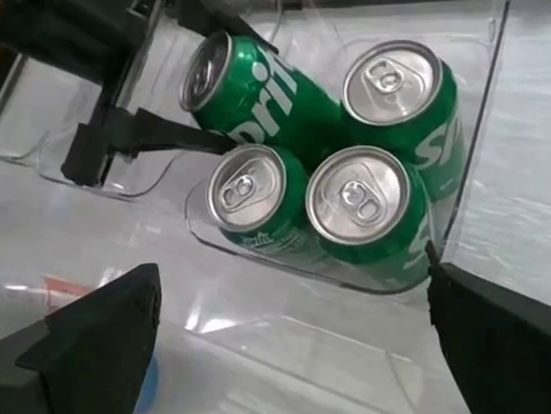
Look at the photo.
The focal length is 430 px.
> How far apart are the point at x=31, y=214 and the point at x=112, y=59 in real space, point to point (metres)? Number only.
0.392
> Need depth of the point at x=454, y=179 from the camera. Measure in metres. Number only.
0.299
> The point at x=240, y=47 is how far from the point at x=266, y=277 (metres)? Number only.
0.198
> What's the camera depth reading for the point at x=266, y=277 (metres)? Number only.
0.380
> What's the range from the camera to the point at x=112, y=59 (metres)? Number only.
0.248
> Any idea how far the point at x=291, y=23 is from the point at x=459, y=26 (metres)? Number only.
0.169
